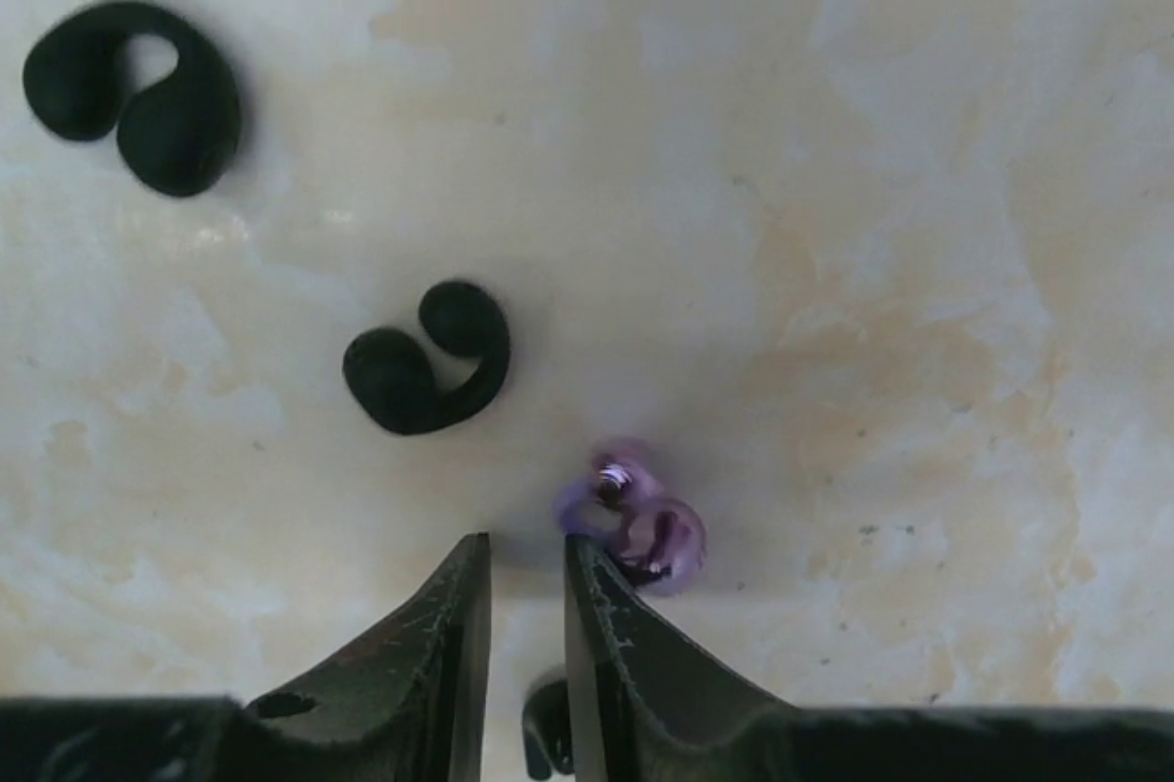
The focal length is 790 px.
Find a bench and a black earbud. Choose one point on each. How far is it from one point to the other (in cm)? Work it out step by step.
Bench: at (961, 274), depth ≈ 12.7 cm
Black earbud: at (397, 380), depth ≈ 12.3 cm
Difference in the image plane ≈ 9.2 cm
Depth difference = 12.7 − 12.3 = 0.4 cm
Total distance = √(difference in the image plane² + depth difference²) = √(9.2² + 0.4²) = 9.2 cm
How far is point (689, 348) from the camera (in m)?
0.132
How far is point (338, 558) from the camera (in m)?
0.153
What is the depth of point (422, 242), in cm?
12.3
